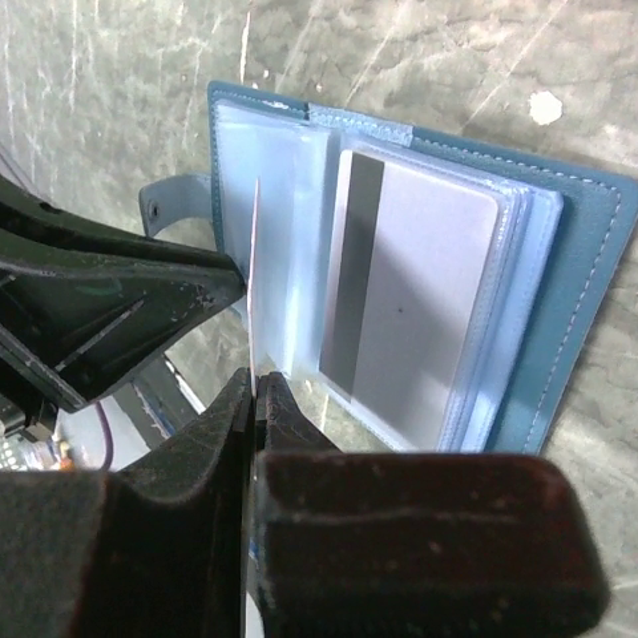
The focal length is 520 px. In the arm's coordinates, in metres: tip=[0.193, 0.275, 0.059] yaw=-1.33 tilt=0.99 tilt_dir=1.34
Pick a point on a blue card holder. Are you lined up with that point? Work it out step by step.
Blue card holder: at (580, 213)
Going straight down, the gripper lands at: (363, 335)
Error right in the picture: about 0.051 m
Error up in the picture: about 0.052 m
Picture right, in the arm's axes = (cos(yaw), sin(yaw)) = (cos(-1.33), sin(-1.33)) = (0.238, -0.971)
Picture up, in the arm's axes = (-sin(yaw), cos(yaw)) = (0.971, 0.238)
Move = error right * picture right + error up * picture up = 0.051 * (0.238, -0.971) + 0.052 * (0.971, 0.238) = (0.063, -0.037) m
Goal = tip + move = (0.193, 0.275) + (0.063, -0.037) = (0.256, 0.238) m
Distance to move = sqrt(0.063^2 + (-0.037)^2) = 0.073 m
Lined up (within 0.02 m)? 0.073 >= 0.02, so no
